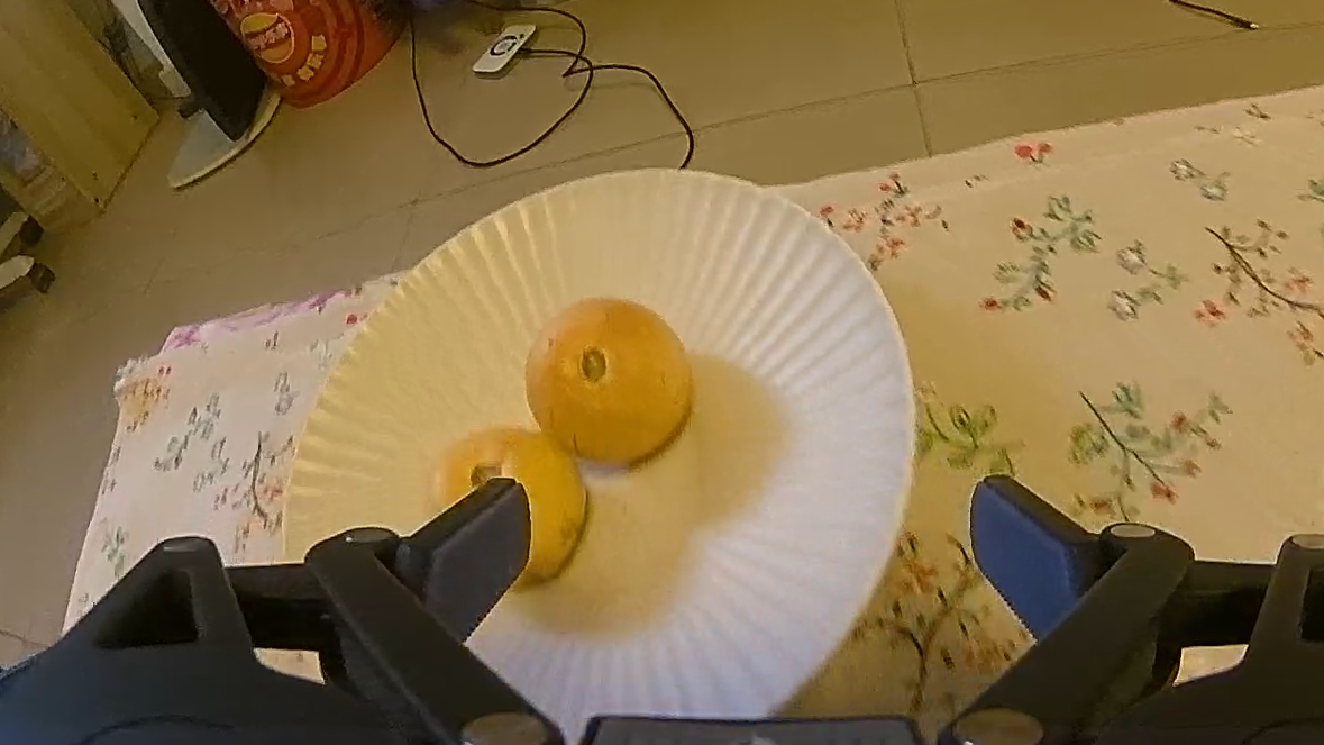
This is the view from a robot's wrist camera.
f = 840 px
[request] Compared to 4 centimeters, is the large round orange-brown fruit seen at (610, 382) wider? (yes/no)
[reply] yes
